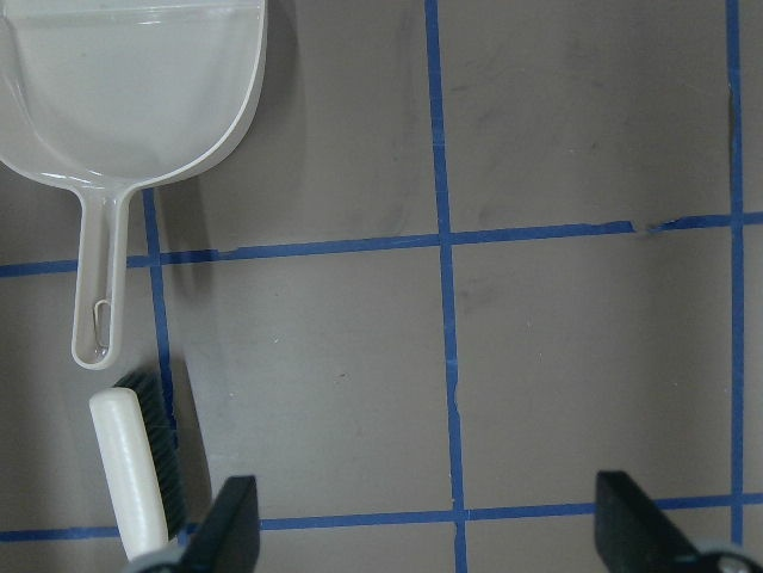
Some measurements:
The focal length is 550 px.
remaining TCP advance to the dustpan located at (132, 90) - 0.31 m
the dustpan located at (132, 90) height off gripper centerline, wrist view - up 0.19 m
sideways offset of the dustpan located at (132, 90) from fingertips - left 0.22 m
